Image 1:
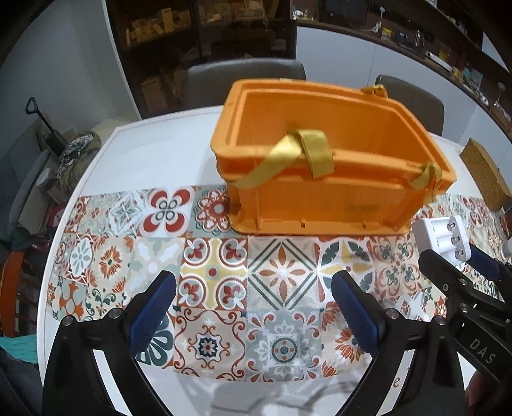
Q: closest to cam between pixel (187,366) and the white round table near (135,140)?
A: pixel (187,366)
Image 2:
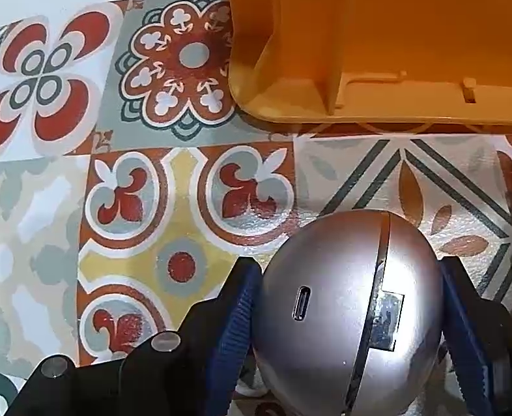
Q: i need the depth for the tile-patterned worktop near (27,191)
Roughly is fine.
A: about 168 millimetres
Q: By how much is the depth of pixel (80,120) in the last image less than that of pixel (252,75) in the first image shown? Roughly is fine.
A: 295 millimetres
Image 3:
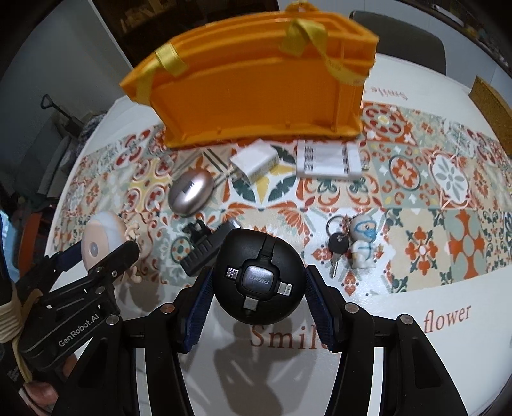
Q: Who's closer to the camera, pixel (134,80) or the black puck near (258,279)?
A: the black puck near (258,279)
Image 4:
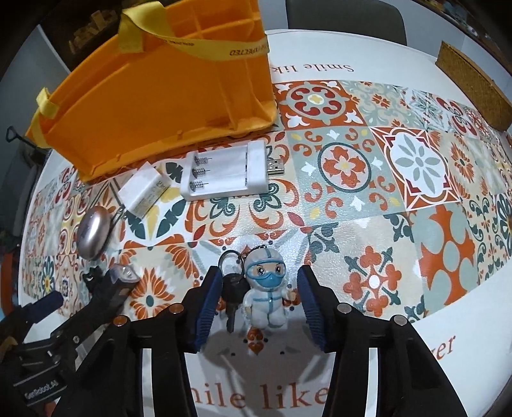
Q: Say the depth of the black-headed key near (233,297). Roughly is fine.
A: about 134 millimetres
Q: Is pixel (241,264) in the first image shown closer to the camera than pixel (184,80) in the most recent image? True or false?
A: false
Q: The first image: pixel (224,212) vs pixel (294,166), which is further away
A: pixel (224,212)
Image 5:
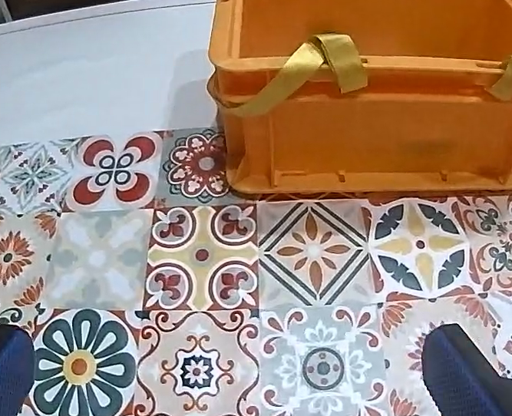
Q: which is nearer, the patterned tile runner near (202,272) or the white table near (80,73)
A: the patterned tile runner
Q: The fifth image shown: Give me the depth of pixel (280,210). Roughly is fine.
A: about 410 millimetres
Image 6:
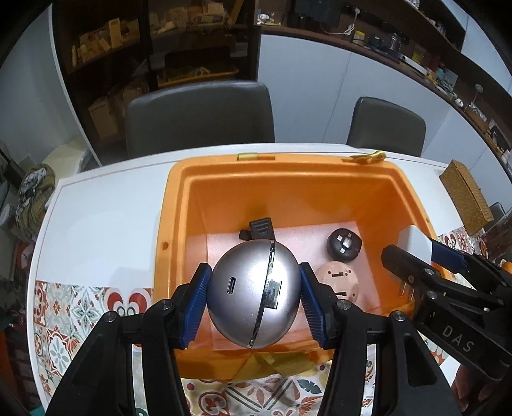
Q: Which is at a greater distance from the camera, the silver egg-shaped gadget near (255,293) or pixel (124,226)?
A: pixel (124,226)
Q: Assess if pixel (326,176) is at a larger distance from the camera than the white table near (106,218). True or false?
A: false
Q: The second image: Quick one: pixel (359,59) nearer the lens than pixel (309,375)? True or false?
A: false
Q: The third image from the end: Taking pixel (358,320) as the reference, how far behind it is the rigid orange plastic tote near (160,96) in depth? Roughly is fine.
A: about 63 millimetres
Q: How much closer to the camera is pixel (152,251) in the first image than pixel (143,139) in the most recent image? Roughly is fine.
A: 141 millimetres
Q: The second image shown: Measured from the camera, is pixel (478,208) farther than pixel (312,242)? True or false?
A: true
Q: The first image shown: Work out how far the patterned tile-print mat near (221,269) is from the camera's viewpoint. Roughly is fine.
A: about 251 millimetres
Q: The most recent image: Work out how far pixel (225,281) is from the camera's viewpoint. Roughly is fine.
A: about 99 millimetres
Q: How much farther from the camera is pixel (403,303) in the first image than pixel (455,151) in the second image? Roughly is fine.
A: 47 millimetres
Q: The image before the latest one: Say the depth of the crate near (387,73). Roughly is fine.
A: about 305 millimetres
